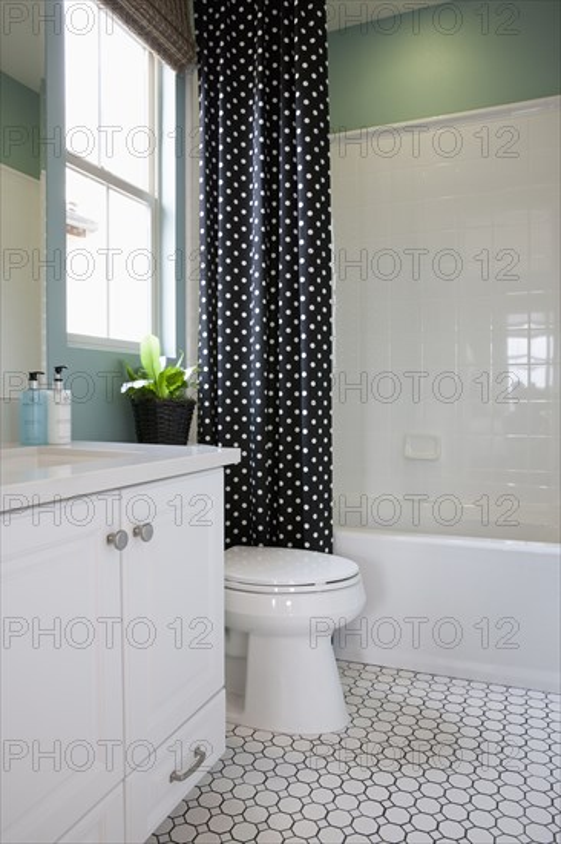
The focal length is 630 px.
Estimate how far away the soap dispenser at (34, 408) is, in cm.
164.1
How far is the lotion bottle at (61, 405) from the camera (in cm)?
167.9
